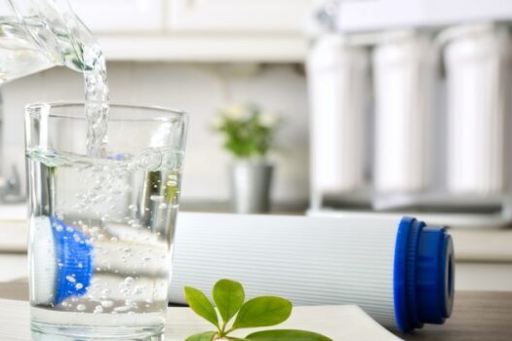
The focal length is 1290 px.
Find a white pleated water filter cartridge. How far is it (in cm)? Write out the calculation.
Pixel: (322, 262)
Endpoints: (176, 246), (452, 278)
Span in the image = √((452 − 176)² + (278 − 246)²) = 278 px
Real span ≈ 17.4 cm
Distance from the camera = focal length × real span / span in the image = 1290 × 17.4 / 278 = 80.7 cm
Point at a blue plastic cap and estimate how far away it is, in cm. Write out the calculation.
Pixel: (422, 275)
Endpoints: (421, 326), (422, 222)
Span in the image = √((422 − 421)² + (326 − 222)²) = 104 px
Real span ≈ 6.3 cm
Distance from the camera = focal length × real span / span in the image = 1290 × 6.3 / 104 = 78.1 cm
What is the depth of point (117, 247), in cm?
72.1
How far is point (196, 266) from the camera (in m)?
0.822
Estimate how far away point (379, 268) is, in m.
0.793
